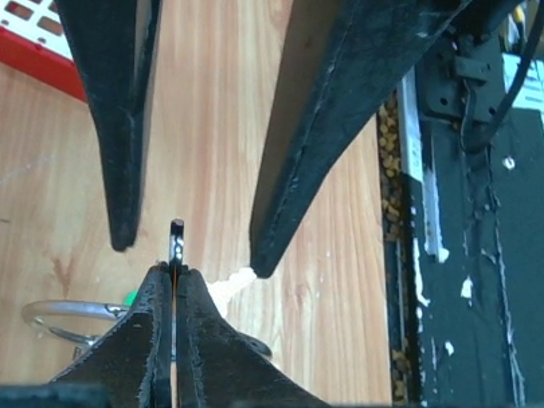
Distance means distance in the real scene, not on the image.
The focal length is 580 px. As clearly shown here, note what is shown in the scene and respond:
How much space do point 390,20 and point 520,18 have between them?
46.1cm

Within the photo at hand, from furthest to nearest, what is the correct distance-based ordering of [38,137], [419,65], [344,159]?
[419,65] > [344,159] > [38,137]

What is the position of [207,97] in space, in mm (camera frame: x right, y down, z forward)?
(-45, -72, 394)

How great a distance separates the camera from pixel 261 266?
149 mm

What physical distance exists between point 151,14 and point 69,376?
79mm

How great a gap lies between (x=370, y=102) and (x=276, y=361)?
0.254 metres

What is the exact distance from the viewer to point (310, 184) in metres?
0.132

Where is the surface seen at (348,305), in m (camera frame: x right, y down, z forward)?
(0.046, 0.064, 0.375)

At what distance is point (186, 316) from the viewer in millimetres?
111

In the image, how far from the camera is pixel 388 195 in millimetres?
433

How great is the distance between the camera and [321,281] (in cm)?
37.4

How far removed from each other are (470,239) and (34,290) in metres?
0.291

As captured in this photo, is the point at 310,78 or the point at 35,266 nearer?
the point at 310,78

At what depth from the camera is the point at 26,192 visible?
328 mm

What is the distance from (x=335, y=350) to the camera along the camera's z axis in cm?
36.0

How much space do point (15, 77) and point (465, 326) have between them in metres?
0.332

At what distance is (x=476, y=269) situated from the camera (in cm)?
41.6

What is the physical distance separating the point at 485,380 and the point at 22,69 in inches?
13.90

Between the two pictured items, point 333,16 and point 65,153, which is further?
point 65,153

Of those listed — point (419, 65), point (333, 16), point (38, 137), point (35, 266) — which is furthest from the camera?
point (419, 65)

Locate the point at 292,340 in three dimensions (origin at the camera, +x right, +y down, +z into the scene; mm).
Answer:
(11, 82, 353)

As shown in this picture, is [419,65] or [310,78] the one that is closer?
[310,78]

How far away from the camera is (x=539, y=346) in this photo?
0.408 metres
